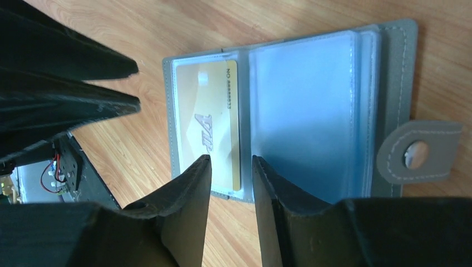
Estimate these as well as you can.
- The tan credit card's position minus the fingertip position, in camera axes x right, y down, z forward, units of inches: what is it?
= (-0.5, -0.9, 0.7)
